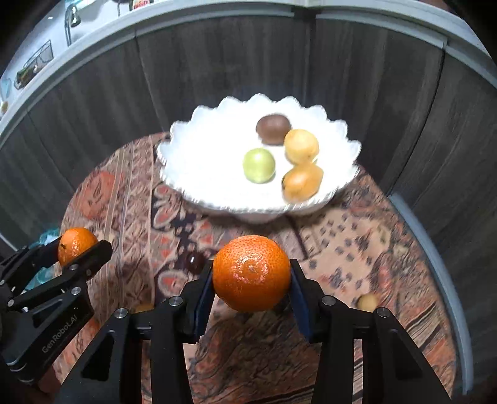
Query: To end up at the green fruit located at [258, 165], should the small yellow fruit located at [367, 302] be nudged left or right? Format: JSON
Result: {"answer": "left"}
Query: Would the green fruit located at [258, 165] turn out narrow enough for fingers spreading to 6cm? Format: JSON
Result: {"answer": true}
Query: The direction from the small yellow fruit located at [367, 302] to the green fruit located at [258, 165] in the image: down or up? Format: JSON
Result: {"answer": "up"}
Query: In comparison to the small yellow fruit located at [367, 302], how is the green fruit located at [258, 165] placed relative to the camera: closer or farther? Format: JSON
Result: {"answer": "farther"}
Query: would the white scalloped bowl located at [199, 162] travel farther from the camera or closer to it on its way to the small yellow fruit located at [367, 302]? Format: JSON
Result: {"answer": "closer"}
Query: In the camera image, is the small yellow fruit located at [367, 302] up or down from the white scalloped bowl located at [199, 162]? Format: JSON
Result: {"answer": "down"}
